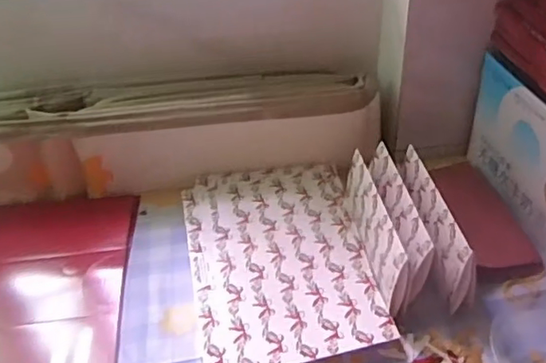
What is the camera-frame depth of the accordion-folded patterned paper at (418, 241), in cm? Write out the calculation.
Edges: (383, 142), (445, 306)
True size parallel to the image plane ~ 18.2 cm
Size in the image = sqrt((445 - 383)**2 + (306 - 142)**2) = 175 px
Focal length ~ 570 px
Distance from the camera = focal length * true size / size in the image = 570 * 18.2 / 175 = 59.3 cm
